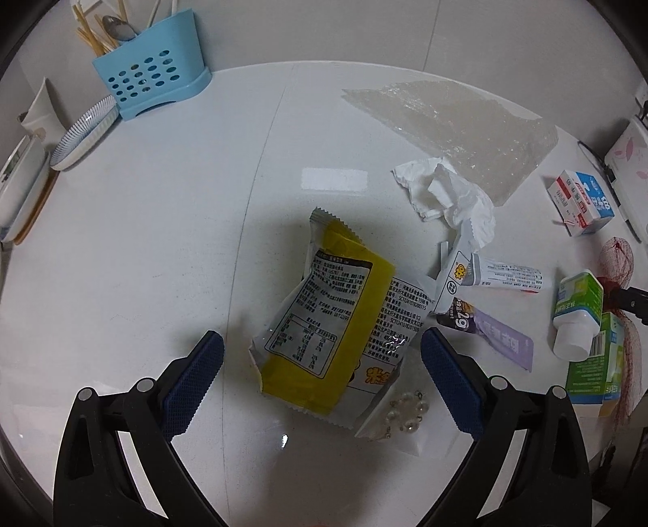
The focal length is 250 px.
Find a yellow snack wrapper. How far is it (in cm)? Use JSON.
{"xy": [307, 355], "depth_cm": 12.2}
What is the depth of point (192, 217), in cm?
17.4
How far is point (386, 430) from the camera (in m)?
0.112
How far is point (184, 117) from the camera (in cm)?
23.0
